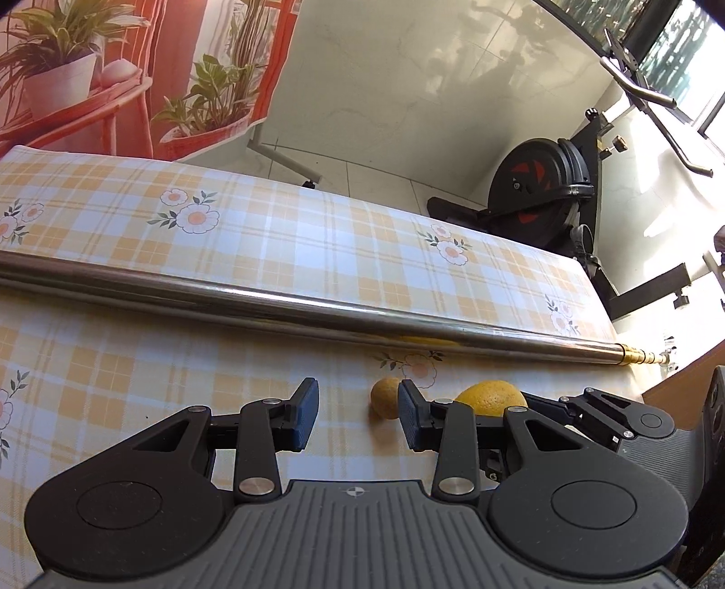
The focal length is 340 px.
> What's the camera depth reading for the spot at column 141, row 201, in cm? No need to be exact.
Its depth is about 26 centimetres.
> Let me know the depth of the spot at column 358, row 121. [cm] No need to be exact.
It's roughly 117 centimetres from the lens.
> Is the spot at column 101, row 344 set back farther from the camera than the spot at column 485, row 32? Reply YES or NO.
NO
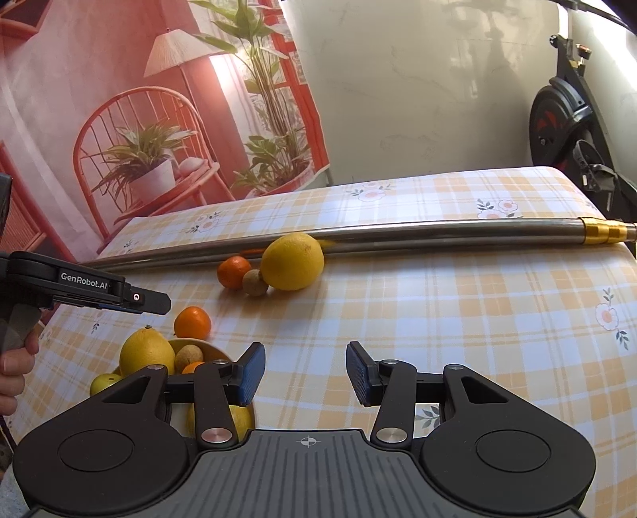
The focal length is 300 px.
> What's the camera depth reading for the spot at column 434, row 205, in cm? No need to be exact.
Its depth is about 35 centimetres.
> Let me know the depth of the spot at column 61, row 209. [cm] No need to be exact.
It's roughly 57 centimetres from the lens.
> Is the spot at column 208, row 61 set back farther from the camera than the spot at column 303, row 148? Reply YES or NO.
NO
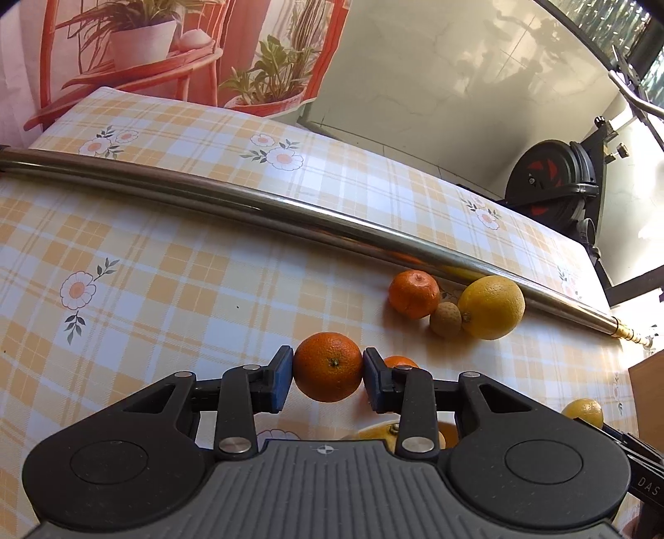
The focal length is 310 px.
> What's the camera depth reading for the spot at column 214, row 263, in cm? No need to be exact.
Its depth is about 22 centimetres.
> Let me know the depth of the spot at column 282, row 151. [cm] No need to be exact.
It's roughly 31 centimetres from the lens.
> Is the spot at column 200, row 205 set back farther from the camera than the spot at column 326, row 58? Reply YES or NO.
NO
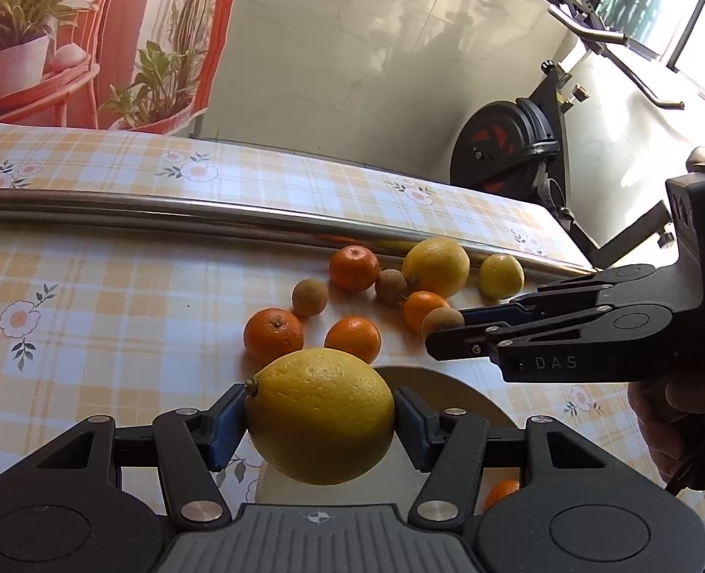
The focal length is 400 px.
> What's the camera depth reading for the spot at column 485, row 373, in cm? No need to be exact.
Its depth is about 32 centimetres.
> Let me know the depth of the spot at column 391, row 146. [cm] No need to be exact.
It's roughly 158 centimetres from the lens.
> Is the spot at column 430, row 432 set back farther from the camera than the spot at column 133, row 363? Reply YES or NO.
NO
